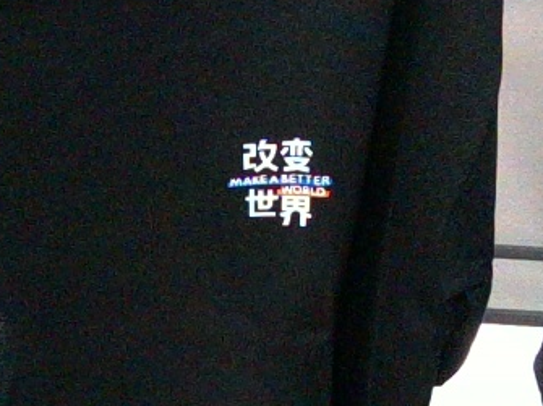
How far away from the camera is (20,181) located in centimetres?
28.3

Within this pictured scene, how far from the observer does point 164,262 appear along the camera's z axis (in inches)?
12.84

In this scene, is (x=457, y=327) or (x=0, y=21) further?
(x=457, y=327)

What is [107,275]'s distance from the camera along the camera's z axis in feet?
1.05

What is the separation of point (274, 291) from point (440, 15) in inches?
6.25

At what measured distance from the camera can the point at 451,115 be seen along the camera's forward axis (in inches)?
11.34

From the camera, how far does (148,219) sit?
12.30 inches

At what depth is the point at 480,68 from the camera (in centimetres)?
27.7

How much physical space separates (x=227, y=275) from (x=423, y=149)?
0.12m

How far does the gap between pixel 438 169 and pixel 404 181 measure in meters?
0.02

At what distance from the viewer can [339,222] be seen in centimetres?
33.0

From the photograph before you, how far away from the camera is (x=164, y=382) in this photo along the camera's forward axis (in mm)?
361

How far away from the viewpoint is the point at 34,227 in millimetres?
297

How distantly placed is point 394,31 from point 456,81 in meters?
0.03

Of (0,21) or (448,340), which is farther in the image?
(448,340)

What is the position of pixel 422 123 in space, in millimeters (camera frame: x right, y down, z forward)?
(66, -35, 294)

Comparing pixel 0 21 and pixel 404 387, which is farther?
pixel 404 387

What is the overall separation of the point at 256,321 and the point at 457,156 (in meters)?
0.14

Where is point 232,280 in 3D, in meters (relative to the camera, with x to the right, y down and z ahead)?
(-0.021, 0.041, 0.339)

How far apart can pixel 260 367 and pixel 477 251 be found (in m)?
0.14

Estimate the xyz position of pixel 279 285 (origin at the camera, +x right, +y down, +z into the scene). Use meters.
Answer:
(0.004, 0.044, 0.345)
